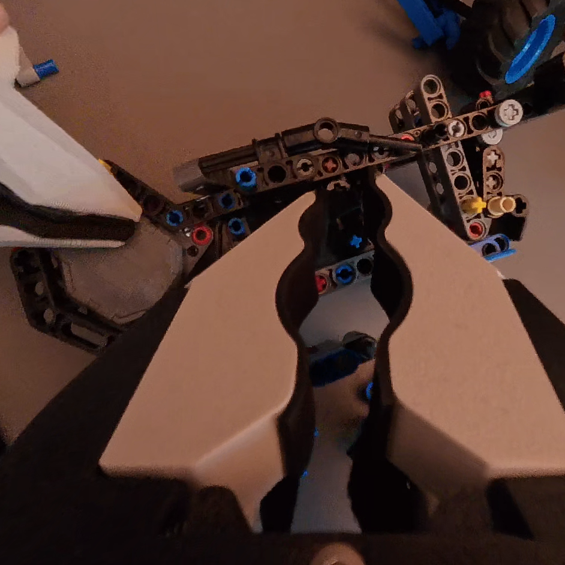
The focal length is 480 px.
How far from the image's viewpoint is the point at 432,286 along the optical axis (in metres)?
0.092

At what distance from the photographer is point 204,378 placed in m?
0.079

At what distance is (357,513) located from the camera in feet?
0.530

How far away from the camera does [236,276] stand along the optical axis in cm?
9.9

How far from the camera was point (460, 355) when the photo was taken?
0.078 meters

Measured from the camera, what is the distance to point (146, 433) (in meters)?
0.072

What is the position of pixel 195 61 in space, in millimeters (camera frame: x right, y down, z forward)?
(-38, -102, 220)

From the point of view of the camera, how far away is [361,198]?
141 millimetres

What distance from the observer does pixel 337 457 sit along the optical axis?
0.167 metres

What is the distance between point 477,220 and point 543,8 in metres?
0.094

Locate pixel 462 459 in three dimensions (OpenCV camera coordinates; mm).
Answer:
(25, 24, 65)

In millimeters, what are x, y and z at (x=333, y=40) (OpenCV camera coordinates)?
(26, -118, 224)

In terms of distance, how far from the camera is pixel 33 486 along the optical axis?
0.068 meters
